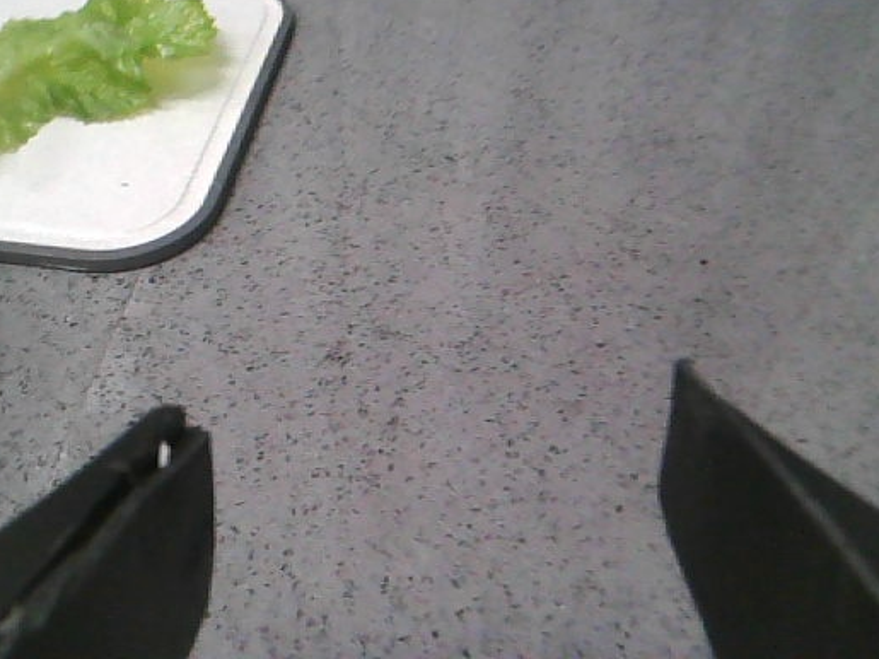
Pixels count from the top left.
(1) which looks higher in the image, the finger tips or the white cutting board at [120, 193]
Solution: the white cutting board at [120, 193]
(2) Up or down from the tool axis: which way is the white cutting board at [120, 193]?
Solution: down
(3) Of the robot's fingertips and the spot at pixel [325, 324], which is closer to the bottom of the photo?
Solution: the robot's fingertips
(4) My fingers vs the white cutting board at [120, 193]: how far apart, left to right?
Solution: 13.4 cm left
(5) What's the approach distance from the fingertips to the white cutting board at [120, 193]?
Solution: about 25.2 cm
